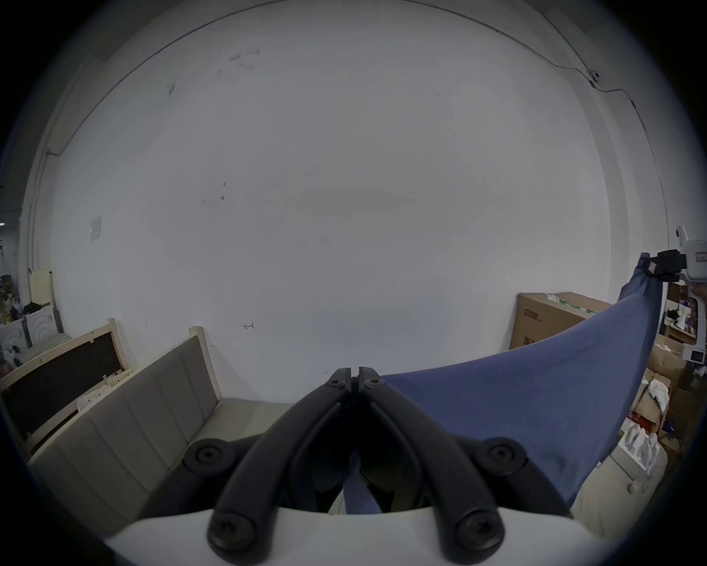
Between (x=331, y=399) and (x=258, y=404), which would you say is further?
(x=258, y=404)

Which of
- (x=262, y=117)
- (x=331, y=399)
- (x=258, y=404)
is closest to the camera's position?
(x=331, y=399)

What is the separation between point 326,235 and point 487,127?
963 mm

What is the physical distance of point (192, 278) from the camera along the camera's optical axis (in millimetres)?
764

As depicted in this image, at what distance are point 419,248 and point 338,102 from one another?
0.718m

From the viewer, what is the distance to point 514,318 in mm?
854

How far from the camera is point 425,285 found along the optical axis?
812mm

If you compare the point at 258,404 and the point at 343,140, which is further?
the point at 258,404

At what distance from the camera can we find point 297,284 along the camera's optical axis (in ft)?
2.588

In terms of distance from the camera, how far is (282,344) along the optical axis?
82.6 centimetres

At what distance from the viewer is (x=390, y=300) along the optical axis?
2.672 ft

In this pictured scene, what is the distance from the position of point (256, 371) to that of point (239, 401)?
209 millimetres

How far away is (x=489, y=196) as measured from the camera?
0.759 metres

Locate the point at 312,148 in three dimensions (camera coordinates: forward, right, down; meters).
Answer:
(0.706, -0.161, -0.532)

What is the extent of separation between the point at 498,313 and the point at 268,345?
106.6 centimetres

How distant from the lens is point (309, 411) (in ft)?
0.226

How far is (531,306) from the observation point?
74.0 cm

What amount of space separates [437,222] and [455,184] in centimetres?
19.5

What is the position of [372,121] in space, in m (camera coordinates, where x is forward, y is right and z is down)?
(0.693, 0.077, -0.671)

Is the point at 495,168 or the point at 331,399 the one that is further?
the point at 495,168

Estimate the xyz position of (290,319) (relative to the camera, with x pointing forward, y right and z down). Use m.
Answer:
(0.810, -0.253, 0.143)

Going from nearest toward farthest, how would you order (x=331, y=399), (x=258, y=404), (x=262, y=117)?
(x=331, y=399) → (x=262, y=117) → (x=258, y=404)

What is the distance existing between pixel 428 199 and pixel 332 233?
0.403 metres
